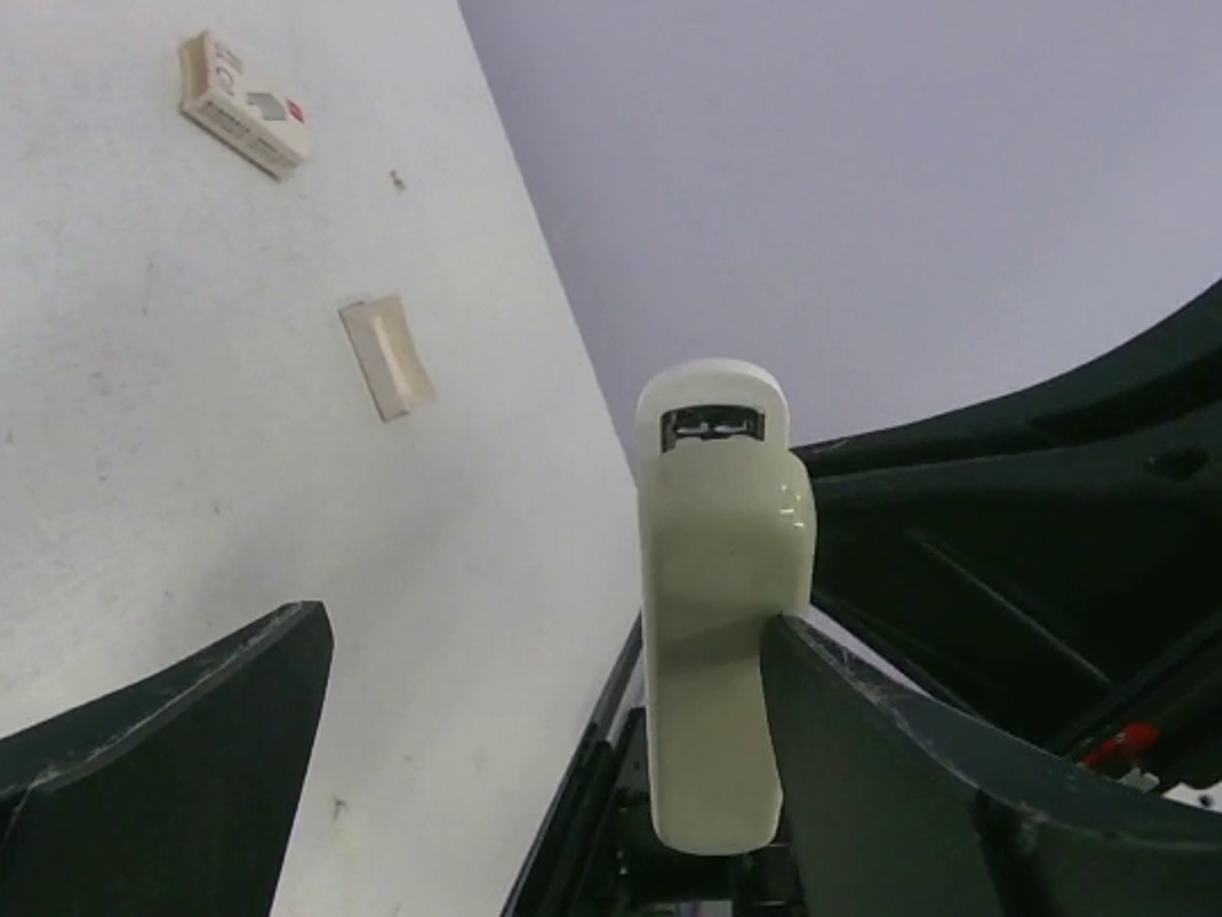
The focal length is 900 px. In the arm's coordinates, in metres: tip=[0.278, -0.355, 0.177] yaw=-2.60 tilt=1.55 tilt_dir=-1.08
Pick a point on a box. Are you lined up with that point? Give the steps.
Box: at (246, 105)
Where the gripper would land, going straight down: (541, 631)
Gap right in the picture ~ -0.016 m
Gap up in the picture ~ 0.251 m
Picture right, in the arm's axes = (cos(yaw), sin(yaw)) = (cos(-2.60), sin(-2.60)) = (-0.857, -0.516)
Picture up, in the arm's axes = (-sin(yaw), cos(yaw)) = (0.516, -0.857)
Move = gap right * picture right + gap up * picture up = -0.016 * (-0.857, -0.516) + 0.251 * (0.516, -0.857) = (0.143, -0.207) m
Goal = tip + move = (0.278, -0.355) + (0.143, -0.207) = (0.421, -0.562) m
Distance to move = sqrt(0.143**2 + (-0.207)**2) = 0.252 m
Lined up (within 0.02 m)? 0.252 >= 0.02, so no
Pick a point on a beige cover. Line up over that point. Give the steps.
Beige cover: at (713, 633)
Where the gripper would land, going straight down: (541, 631)
Gap right in the picture ~ 0.013 m
Gap up in the picture ~ 0.000 m
Picture right, in the arm's axes = (cos(yaw), sin(yaw)) = (cos(-2.60), sin(-2.60)) = (-0.857, -0.516)
Picture up, in the arm's axes = (-sin(yaw), cos(yaw)) = (0.516, -0.857)
Move = gap right * picture right + gap up * picture up = 0.013 * (-0.857, -0.516) + 0.000 * (0.516, -0.857) = (-0.011, -0.007) m
Goal = tip + move = (0.278, -0.355) + (-0.011, -0.007) = (0.267, -0.362) m
Distance to move = sqrt((-0.011)**2 + (-0.007)**2) = 0.013 m
Lined up already (within 0.02 m)? 0.013 < 0.02, so yes
